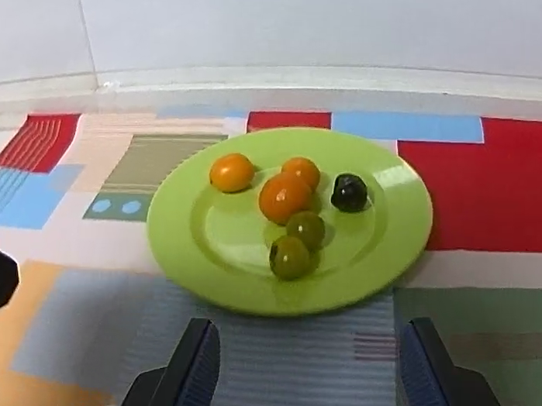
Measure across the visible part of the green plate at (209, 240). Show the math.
Physical size ~ 21.3 cm
Edge pixels: (148, 237), (431, 206)
Size in the image = sqrt((431 - 148)**2 + (237 - 206)**2) = 285 px
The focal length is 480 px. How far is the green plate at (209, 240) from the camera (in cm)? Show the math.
Depth = focal length * physical size / size in the image = 480 * 21.3 / 285 = 35.9 cm
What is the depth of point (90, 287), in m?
0.322
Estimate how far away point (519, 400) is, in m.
0.244
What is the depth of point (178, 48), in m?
0.473
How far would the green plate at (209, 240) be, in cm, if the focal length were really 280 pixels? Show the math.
Depth = focal length * physical size / size in the image = 280 * 21.3 / 285 = 20.9 cm
